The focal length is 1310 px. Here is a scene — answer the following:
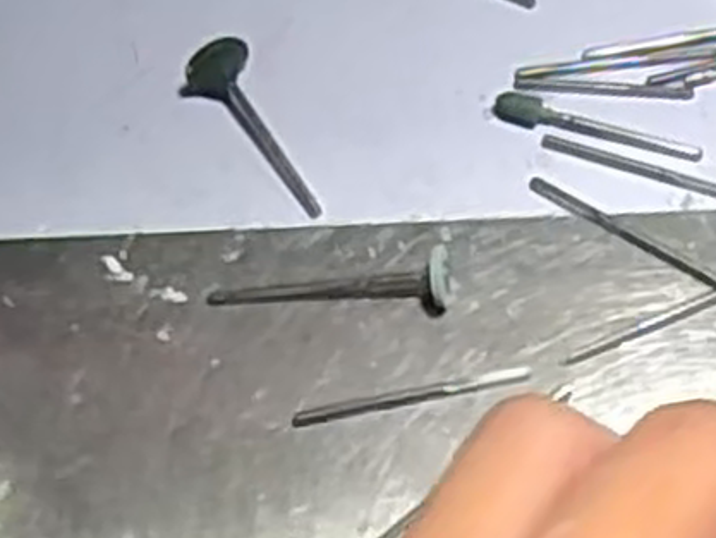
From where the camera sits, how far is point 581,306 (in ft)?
0.817

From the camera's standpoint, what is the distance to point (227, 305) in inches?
10.18

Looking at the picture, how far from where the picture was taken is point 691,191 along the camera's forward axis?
0.256m

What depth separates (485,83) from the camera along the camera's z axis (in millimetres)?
273

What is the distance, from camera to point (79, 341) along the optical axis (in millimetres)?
258

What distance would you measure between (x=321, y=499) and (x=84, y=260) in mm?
70

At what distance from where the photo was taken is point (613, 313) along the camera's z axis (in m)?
0.247

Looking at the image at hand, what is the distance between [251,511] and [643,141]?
106 mm

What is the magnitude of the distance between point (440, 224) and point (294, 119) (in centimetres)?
3.9

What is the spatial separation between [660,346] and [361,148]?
0.074 meters

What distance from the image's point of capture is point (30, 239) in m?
0.272

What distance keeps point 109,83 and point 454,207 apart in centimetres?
7.9

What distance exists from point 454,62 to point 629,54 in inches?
1.48

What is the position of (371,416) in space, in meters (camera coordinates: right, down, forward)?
(0.003, 0.027, 0.245)

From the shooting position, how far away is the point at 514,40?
0.278m

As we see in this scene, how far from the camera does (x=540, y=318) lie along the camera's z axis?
249 millimetres

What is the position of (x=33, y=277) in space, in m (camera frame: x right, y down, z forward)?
(-0.062, 0.001, 0.267)

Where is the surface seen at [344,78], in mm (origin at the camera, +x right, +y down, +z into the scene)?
(-3, -40, 278)
